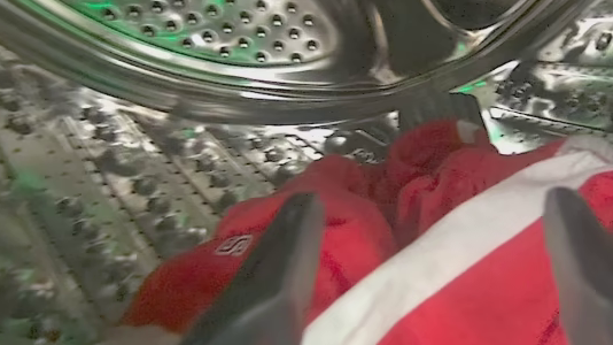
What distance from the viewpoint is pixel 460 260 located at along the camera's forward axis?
17.3cm

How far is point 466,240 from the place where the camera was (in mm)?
175

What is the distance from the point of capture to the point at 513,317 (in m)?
0.167

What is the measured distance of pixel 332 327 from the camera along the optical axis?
16.9 centimetres

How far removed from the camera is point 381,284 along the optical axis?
0.173 meters

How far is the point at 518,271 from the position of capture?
16.9cm
